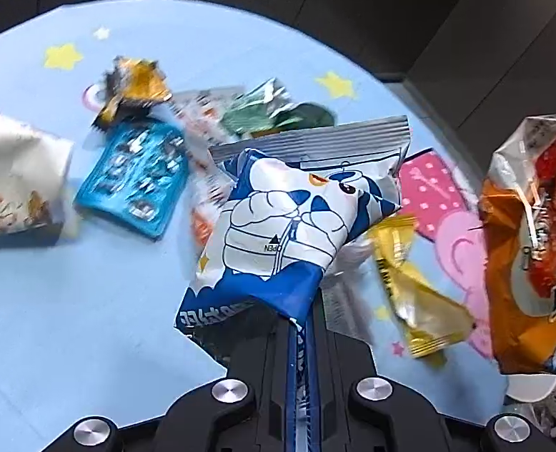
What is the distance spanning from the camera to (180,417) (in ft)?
0.24

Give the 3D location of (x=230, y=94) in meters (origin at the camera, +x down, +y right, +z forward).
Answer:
(-0.103, -0.038, 0.333)

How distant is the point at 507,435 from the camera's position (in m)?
0.06

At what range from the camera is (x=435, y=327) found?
320mm

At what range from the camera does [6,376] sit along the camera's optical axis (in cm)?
20.5

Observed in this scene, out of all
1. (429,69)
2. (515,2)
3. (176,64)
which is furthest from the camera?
(429,69)

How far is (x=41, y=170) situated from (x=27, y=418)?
0.462 feet

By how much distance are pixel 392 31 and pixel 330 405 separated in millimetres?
1511

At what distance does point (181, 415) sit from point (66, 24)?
1.395ft

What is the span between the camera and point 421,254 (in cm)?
37.9

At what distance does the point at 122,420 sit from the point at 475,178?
1570 mm

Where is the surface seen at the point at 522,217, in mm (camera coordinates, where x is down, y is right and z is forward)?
(-2, 105, 169)

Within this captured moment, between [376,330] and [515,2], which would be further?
[515,2]

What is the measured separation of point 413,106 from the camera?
5.374 ft

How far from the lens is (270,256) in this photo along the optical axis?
0.395 feet

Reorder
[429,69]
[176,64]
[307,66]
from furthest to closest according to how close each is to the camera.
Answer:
[429,69] → [307,66] → [176,64]

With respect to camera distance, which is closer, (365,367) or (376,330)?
(365,367)

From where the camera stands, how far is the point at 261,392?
8.3 cm

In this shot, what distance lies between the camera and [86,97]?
0.34 m

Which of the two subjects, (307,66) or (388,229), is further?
(307,66)

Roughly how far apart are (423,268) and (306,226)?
0.27m

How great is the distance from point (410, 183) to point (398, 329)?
0.16m

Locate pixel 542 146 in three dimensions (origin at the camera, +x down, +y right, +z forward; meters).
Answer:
(-0.039, 0.133, 0.190)
